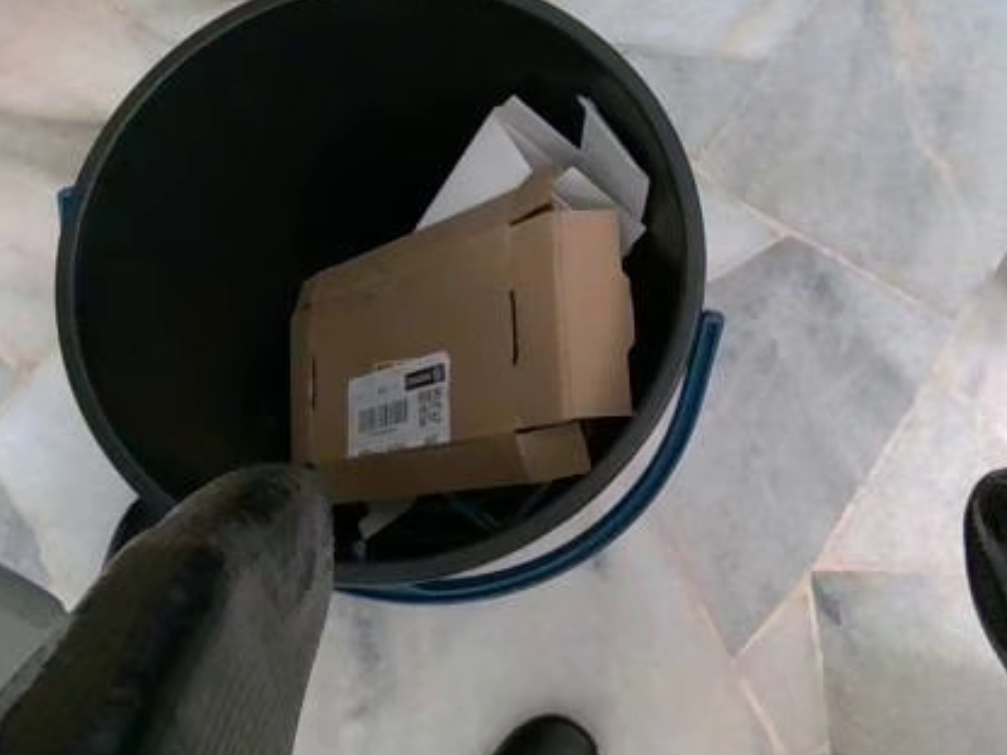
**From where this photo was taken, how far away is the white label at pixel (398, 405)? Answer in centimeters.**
approximately 56.2 centimeters

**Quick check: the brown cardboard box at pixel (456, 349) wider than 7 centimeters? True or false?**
true

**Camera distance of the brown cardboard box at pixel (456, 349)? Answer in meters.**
approximately 0.524 meters

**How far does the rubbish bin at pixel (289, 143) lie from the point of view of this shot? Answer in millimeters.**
approximately 523 millimeters

